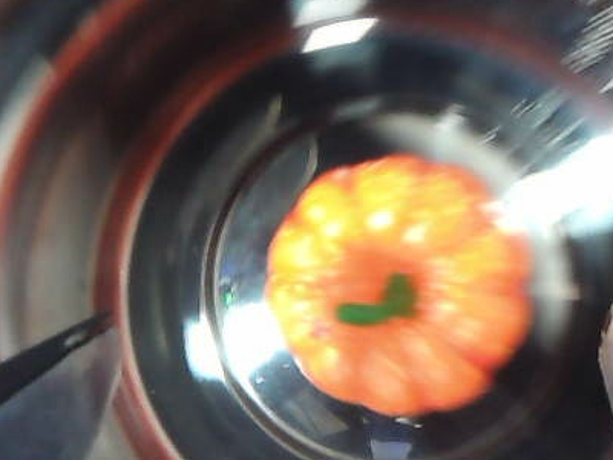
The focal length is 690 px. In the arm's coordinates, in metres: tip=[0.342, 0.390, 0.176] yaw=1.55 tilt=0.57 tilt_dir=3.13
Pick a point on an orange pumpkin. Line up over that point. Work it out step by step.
Orange pumpkin: at (397, 285)
Where the gripper would land: (362, 332)
Offset right in the picture ≈ 0.010 m
Offset up in the picture ≈ 0.012 m
Picture right, in the arm's axes = (cos(yaw), sin(yaw)) = (cos(1.55), sin(1.55)) = (0.021, 1.000)
Picture up, in the arm's axes = (-sin(yaw), cos(yaw)) = (-1.000, 0.021)
Move = offset right × picture right + offset up × picture up = 0.010 × (0.021, 1.000) + 0.012 × (-1.000, 0.021) = (-0.012, 0.010) m
New position = tip + move = (0.342, 0.390) + (-0.012, 0.010) = (0.330, 0.400) m
Length of the move = √((-0.012)² + 0.010²) = 0.016 m
Lined up already (within 0.02 m)? 0.016 < 0.02, so yes
